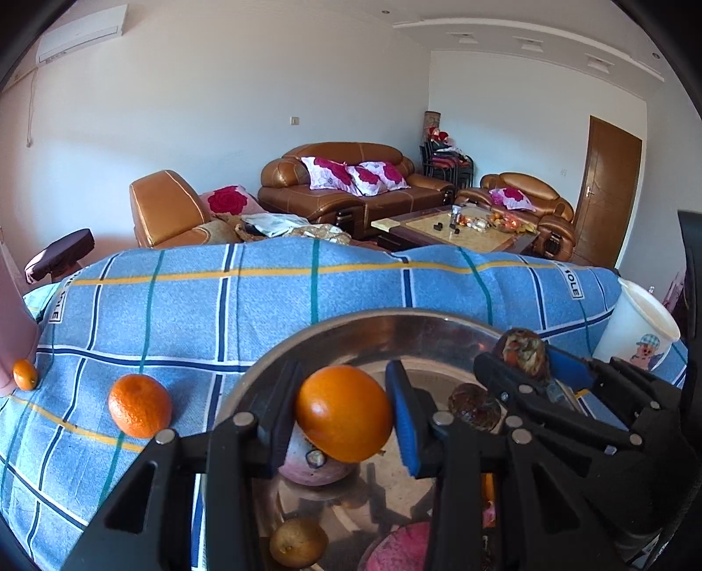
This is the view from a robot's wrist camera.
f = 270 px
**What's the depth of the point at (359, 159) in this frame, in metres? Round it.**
2.6 metres

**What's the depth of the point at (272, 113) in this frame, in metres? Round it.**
2.0 metres

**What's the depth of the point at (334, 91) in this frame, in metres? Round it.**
2.3 metres

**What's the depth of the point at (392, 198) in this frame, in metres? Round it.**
2.3 metres

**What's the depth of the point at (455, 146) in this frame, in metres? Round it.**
3.4 metres

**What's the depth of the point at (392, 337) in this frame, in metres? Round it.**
0.2 metres

